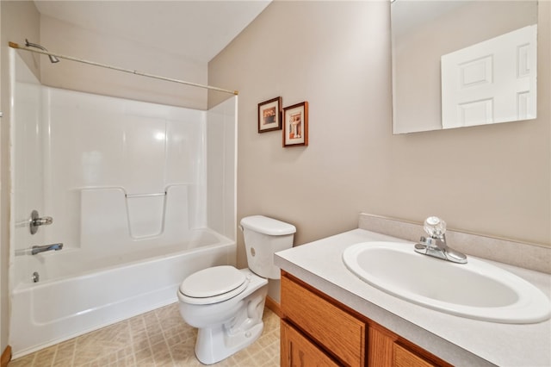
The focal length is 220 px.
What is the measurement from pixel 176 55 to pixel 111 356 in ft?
9.23

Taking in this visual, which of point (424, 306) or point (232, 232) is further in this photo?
point (232, 232)

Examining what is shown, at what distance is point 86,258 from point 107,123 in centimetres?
129

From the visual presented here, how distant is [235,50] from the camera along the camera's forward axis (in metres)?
2.22

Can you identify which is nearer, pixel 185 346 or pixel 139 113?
pixel 185 346

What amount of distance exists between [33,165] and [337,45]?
2368mm

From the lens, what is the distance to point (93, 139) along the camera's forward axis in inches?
84.0

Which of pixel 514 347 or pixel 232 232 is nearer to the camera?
pixel 514 347

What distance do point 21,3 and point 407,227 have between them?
2.77 metres

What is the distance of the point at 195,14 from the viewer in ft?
6.20

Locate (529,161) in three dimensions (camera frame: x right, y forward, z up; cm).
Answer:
(82, 72, 7)

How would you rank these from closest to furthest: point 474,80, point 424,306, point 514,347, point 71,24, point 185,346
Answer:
point 514,347
point 424,306
point 474,80
point 185,346
point 71,24

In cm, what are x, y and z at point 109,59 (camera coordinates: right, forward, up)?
(-168, 226, 126)

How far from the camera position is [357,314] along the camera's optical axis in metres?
0.60

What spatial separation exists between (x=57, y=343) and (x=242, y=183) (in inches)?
65.0

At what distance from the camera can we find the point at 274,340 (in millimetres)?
1502

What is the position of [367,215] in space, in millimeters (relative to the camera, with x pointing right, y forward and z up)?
(463, 1129, -163)

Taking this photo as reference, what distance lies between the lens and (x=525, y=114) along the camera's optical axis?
716mm

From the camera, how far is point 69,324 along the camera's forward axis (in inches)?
58.6

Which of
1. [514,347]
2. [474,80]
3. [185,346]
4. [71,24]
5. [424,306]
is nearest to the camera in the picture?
[514,347]

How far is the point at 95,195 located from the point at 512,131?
2.89 metres

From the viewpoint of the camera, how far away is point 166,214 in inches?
100.0

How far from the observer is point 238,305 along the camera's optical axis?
1.38 metres
